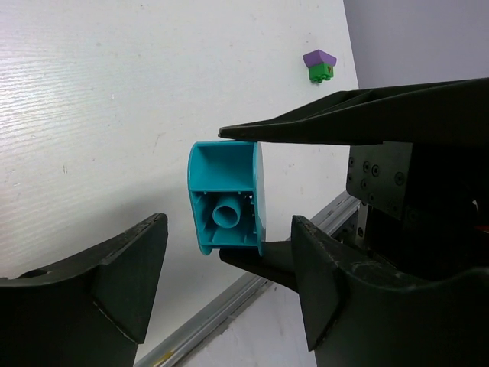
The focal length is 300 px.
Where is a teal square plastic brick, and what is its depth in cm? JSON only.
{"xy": [226, 189], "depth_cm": 13.6}
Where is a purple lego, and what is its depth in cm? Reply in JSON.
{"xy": [316, 57], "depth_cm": 51.5}
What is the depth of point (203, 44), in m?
0.37
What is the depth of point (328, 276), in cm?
8.5
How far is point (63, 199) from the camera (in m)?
0.26
